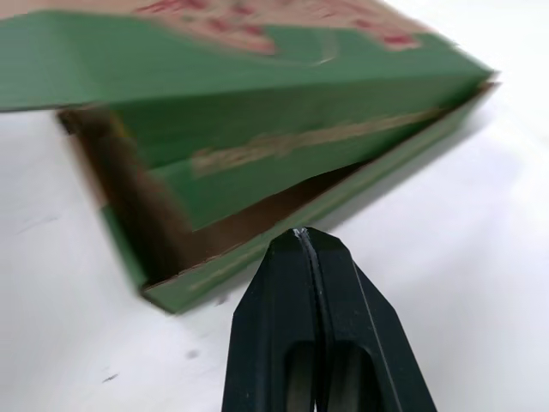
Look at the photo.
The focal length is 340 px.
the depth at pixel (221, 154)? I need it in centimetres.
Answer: 9.7 centimetres.
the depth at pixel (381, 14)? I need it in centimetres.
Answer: 19.4 centimetres.
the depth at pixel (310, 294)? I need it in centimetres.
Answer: 6.6 centimetres.
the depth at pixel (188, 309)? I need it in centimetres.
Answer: 14.7 centimetres.
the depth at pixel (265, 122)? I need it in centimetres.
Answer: 9.8 centimetres.
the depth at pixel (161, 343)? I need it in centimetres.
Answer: 13.9 centimetres.
